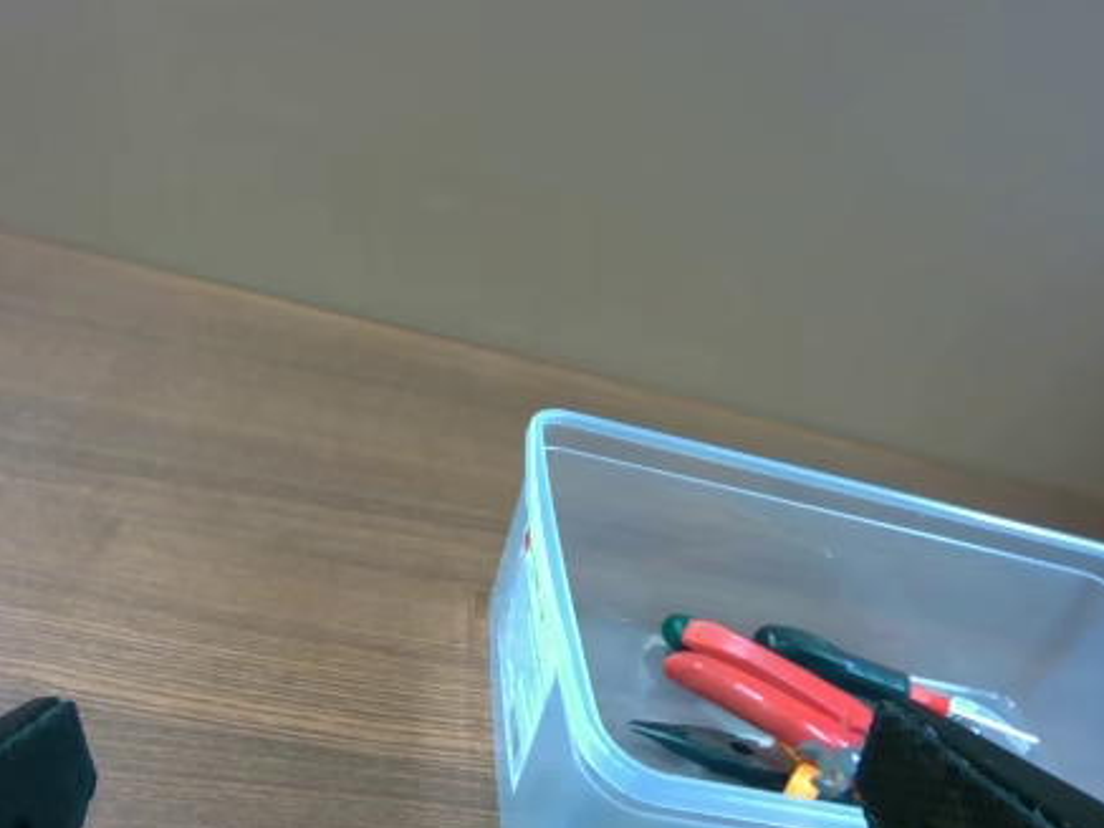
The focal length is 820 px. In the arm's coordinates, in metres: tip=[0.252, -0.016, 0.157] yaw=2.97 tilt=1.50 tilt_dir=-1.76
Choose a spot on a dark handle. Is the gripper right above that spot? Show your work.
Dark handle: pixel (865, 677)
Spot straight below the gripper: below the image
Offset right in the image ≈ 0.223 m
Offset up in the image ≈ 0.200 m
Image right, in the arm's axes = (cos(yaw), sin(yaw)) = (cos(2.97), sin(2.97)) = (-0.985, 0.171)
Image up, in the arm's axes = (-sin(yaw), cos(yaw)) = (-0.171, -0.985)
Move = offset right · image right + offset up · image up = 0.223 · (-0.985, 0.171) + 0.200 · (-0.171, -0.985) = (-0.254, -0.159) m
Goal = tip + move = (0.252, -0.016) + (-0.254, -0.159) = (-0.002, -0.175) m
Length of the move = √((-0.254)² + (-0.159)²) = 0.300 m
Lined up (within 0.02 m)? 0.300 ≥ 0.02, so no
